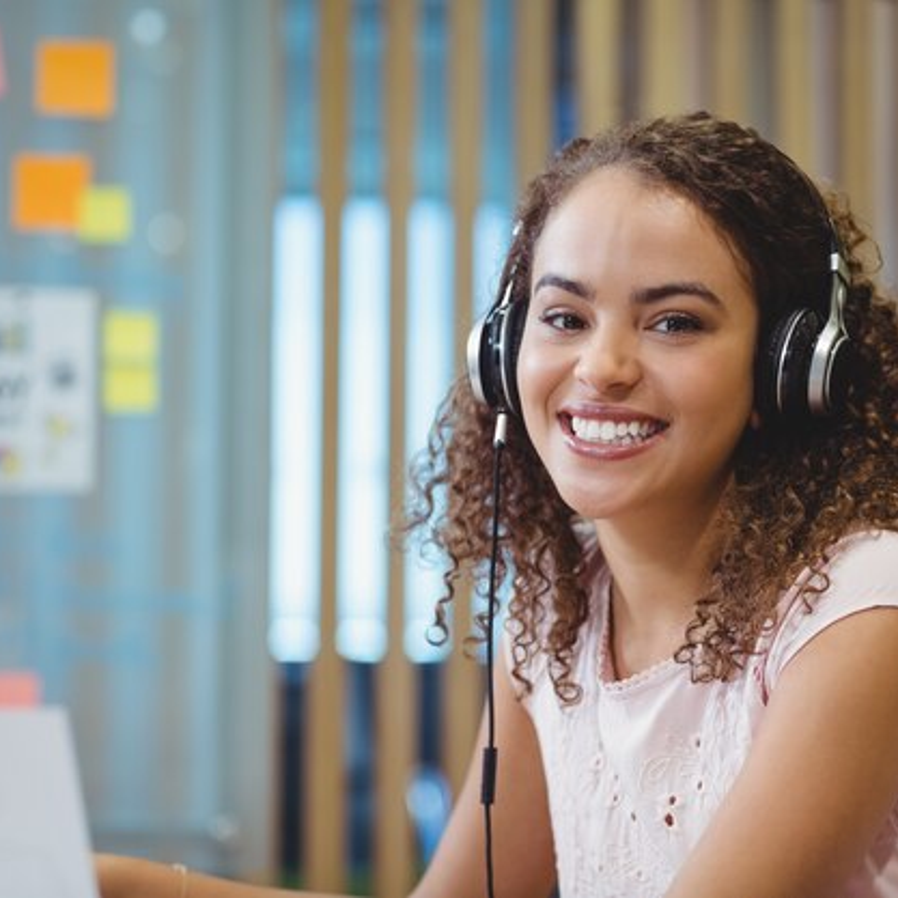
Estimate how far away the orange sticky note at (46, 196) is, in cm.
299.8
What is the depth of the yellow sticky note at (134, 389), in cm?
300.2
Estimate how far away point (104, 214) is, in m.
3.01
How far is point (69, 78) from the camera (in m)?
3.01
